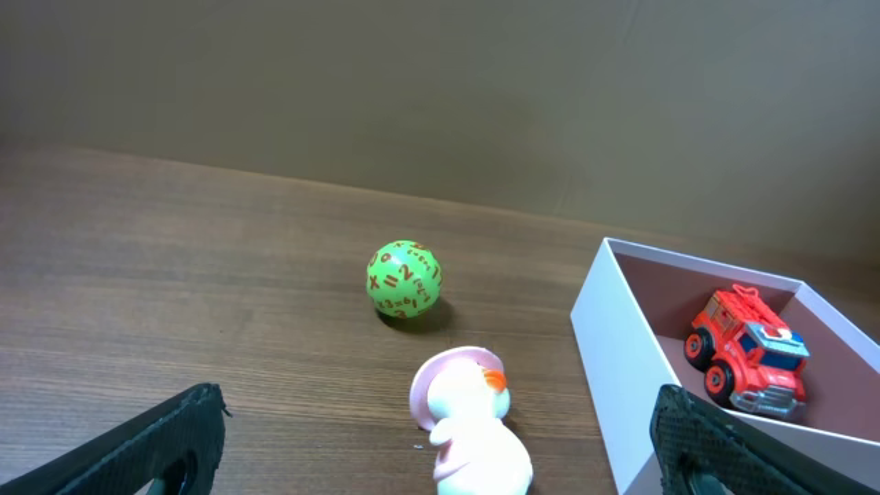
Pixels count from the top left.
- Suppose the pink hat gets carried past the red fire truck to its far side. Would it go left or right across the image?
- right
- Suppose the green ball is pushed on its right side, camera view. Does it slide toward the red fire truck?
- no
